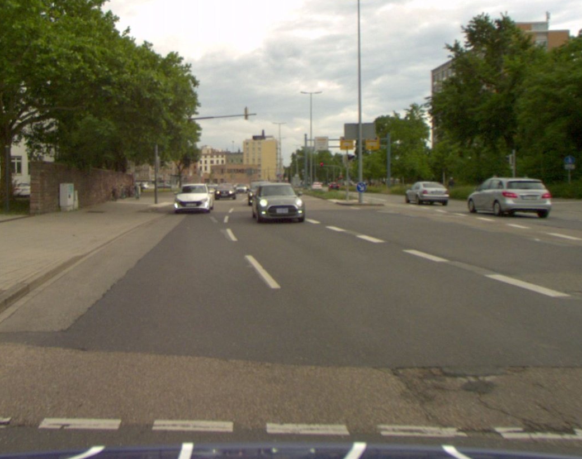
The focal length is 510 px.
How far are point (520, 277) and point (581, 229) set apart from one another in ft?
30.8

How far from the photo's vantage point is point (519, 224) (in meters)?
18.8

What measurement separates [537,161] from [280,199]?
35.0m

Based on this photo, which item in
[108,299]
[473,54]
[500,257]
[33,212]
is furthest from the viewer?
[473,54]

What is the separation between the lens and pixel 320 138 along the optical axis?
68.4 metres

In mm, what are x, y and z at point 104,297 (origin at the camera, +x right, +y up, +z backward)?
(-2794, -1017, -7219)

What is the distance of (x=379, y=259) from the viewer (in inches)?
433

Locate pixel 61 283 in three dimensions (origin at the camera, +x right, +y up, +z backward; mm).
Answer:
(-3918, -941, -8094)

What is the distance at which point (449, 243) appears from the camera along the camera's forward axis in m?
13.5

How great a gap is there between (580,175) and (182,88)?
31321 millimetres

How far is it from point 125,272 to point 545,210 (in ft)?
54.2

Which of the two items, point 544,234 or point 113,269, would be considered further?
point 544,234

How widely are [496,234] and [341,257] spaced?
6174mm

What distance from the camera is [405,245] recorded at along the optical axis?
13014 mm

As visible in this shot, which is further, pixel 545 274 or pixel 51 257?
pixel 51 257

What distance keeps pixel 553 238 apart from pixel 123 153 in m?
39.7

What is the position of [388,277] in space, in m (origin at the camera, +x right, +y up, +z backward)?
(1.49, -0.77, -9.14)

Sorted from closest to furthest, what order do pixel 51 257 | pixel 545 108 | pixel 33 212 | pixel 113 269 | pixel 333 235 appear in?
pixel 113 269 < pixel 51 257 < pixel 333 235 < pixel 33 212 < pixel 545 108

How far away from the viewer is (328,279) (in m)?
8.90

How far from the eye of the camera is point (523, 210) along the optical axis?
2058cm

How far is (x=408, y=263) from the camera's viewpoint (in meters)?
10.6

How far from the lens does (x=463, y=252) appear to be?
12.0 meters

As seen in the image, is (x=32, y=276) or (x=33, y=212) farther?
(x=33, y=212)
